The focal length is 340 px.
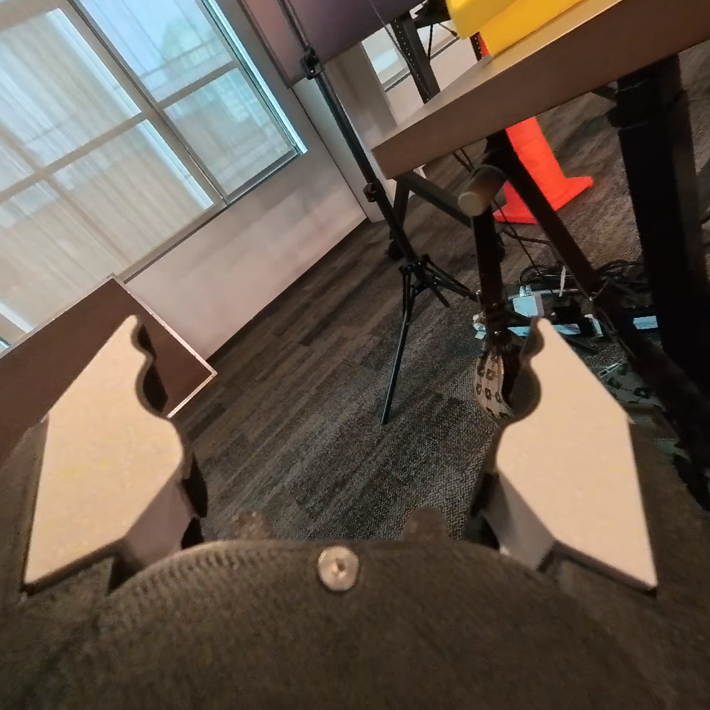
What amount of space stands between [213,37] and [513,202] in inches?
89.16

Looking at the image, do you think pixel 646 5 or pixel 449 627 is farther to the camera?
pixel 646 5

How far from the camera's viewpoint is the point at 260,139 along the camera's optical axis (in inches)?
93.99

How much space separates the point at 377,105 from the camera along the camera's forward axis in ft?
7.854

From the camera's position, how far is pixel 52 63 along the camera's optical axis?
173.0 cm

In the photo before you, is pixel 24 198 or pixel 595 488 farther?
pixel 24 198

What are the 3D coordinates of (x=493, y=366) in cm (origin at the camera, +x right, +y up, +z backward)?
(19.1, -1.2, -48.4)

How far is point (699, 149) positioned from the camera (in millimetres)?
1215

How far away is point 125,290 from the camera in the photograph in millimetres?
2000

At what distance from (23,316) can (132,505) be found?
259.4 cm

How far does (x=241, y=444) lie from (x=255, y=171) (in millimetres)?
1978

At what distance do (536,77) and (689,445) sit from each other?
407 mm

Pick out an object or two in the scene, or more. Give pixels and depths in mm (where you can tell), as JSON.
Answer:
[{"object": "light stand", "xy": [407, 303], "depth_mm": 949}, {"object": "orange cone", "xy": [539, 174]}]

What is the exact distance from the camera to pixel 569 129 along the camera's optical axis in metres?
2.009

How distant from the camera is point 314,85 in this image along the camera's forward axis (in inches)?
86.42

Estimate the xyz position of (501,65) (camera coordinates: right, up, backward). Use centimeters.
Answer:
(9.7, 19.3, -22.0)

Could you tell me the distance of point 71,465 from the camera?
0.068 metres

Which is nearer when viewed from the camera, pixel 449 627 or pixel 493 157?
pixel 449 627
